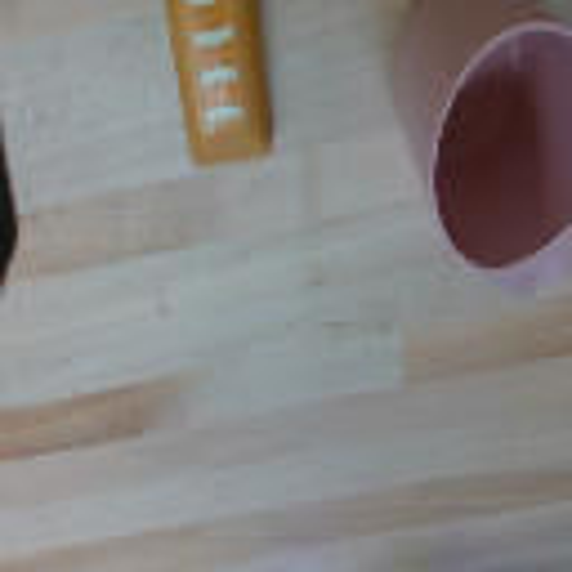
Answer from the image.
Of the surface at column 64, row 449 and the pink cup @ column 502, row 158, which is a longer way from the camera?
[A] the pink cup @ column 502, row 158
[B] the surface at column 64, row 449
B
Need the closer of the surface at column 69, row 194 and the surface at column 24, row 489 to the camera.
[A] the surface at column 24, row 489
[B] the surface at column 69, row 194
B
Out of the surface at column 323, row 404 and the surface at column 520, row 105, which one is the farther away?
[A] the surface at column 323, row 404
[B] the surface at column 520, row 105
A
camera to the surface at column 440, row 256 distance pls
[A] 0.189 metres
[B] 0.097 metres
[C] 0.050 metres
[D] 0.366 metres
D
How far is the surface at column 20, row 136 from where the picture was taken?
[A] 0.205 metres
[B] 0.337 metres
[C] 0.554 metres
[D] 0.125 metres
B
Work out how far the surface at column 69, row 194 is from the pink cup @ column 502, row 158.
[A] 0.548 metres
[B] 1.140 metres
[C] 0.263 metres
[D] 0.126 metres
C
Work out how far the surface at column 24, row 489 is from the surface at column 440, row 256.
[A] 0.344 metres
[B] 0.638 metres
A
